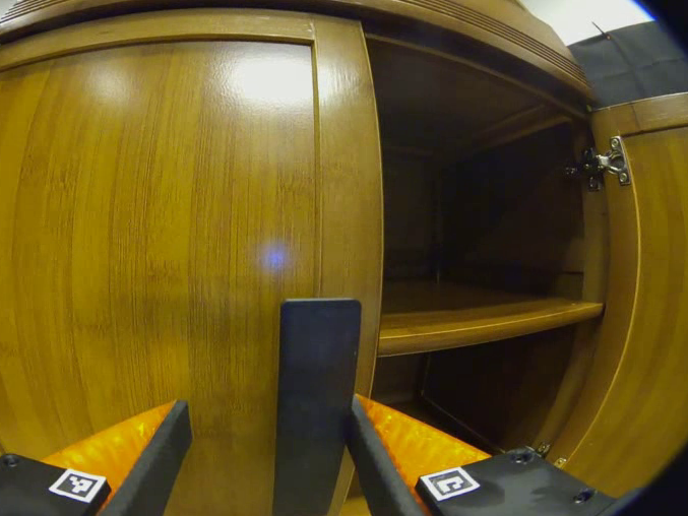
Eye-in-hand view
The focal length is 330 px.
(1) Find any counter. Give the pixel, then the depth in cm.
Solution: No counter in this image
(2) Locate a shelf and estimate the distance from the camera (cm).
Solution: column 475, row 318, 23.1 centimeters
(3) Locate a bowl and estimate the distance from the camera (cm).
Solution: Not in this picture
